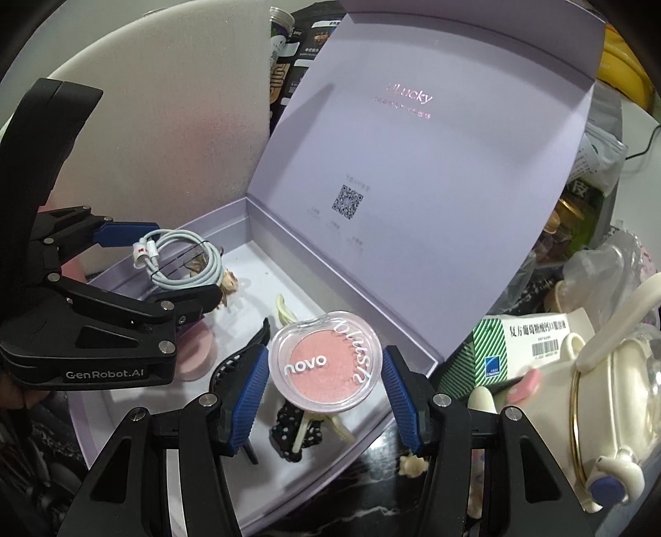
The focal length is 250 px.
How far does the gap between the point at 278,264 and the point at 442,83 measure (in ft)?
0.688

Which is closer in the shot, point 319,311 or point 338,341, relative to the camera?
point 338,341

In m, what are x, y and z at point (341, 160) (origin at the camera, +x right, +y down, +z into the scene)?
(0.011, -0.085, 0.164)

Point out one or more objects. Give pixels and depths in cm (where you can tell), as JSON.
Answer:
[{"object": "black dotted scrunchie", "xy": [296, 430], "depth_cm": 13.6}, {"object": "coiled white cable", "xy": [182, 260]}, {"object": "cream teapot", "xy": [587, 388]}, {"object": "box lid", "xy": [417, 174], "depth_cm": 13.5}, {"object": "round pink novo blush compact", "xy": [324, 362], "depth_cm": 11.8}, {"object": "black hair clip", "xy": [236, 368]}]

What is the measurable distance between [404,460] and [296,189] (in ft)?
0.719

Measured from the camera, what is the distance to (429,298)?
0.140 metres

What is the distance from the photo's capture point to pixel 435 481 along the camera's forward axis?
0.141 feet

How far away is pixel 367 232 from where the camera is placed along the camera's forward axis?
0.524 ft

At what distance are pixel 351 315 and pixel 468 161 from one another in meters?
0.109

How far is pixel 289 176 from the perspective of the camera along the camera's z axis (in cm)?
19.5

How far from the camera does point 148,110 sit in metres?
0.131

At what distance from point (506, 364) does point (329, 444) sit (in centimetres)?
12.8

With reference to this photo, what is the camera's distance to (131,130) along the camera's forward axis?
0.136 m

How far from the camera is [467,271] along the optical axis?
12.4 cm

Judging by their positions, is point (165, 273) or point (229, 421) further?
point (165, 273)

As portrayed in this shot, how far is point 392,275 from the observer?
153mm

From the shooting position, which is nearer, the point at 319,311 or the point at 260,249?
the point at 319,311

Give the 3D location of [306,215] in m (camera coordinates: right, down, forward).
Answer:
(-0.015, -0.051, 0.189)
